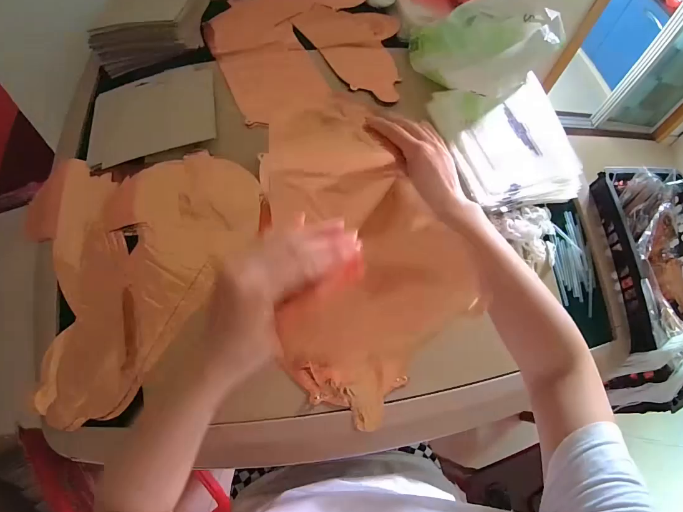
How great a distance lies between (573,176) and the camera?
0.565m

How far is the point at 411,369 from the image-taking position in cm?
44.4

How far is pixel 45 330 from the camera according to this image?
0.423m

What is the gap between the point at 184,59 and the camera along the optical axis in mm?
578

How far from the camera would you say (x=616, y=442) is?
0.723ft

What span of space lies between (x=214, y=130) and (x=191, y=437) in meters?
0.436

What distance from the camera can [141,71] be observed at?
56.3cm

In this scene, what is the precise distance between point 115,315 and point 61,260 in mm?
134

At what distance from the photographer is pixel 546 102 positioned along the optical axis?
0.679m

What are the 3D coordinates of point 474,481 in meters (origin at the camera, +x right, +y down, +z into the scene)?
(0.309, 0.515, 0.734)

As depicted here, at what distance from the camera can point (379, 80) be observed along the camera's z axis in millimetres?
609

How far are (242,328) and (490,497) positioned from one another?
30.55 inches

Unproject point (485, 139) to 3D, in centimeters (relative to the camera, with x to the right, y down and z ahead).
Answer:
(23.3, -18.8, 56.8)

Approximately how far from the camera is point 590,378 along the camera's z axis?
0.295 meters

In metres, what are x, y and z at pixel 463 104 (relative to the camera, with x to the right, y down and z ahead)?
(0.205, -0.254, 0.584)
